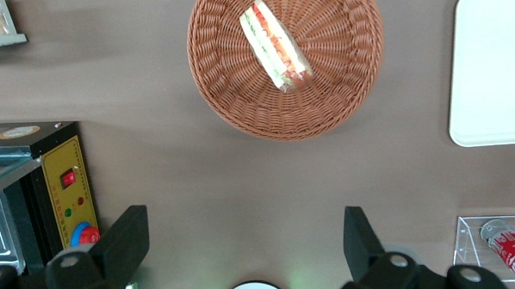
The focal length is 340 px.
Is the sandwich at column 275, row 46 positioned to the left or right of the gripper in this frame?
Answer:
right
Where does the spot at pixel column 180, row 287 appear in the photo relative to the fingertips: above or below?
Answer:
below
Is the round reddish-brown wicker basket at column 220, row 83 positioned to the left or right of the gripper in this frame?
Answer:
left
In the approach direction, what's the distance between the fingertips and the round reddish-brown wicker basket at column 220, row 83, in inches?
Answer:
about 15.7 inches
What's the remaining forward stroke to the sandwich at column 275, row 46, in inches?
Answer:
about 12.3 inches
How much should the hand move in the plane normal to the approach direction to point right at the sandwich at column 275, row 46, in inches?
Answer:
right: 0.6 inches and up: 3.2 inches
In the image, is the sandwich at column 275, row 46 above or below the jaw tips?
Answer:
above
